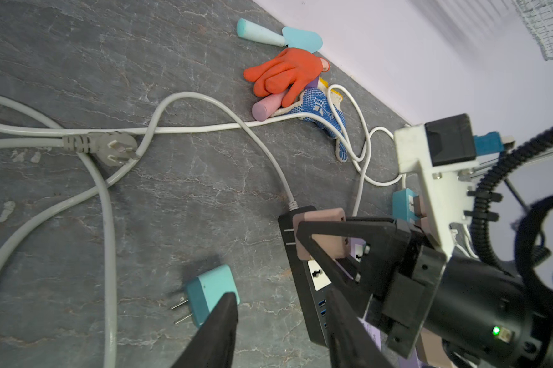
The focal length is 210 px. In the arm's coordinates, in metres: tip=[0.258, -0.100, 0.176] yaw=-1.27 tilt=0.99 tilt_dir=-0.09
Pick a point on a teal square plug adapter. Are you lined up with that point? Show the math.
Teal square plug adapter: pixel (210, 289)
Spot straight below the gripper: (203, 295)
Error right in the picture ≈ 0.007 m
Error up in the picture ≈ 0.005 m
Picture right, in the arm's axes = (cos(yaw), sin(yaw)) = (cos(-1.27), sin(-1.27)) = (0.296, -0.955)
Picture up, in the arm's axes = (-sin(yaw), cos(yaw)) = (0.955, 0.296)
Move = error right * picture right + error up * picture up = 0.007 * (0.296, -0.955) + 0.005 * (0.955, 0.296) = (0.007, -0.005) m
New position = tip + move = (0.258, -0.100) + (0.007, -0.005) = (0.265, -0.105) m
Length of the move = sqrt(0.007^2 + (-0.005)^2) = 0.009 m
Lined up (within 0.02 m)? 0.009 < 0.02, so yes
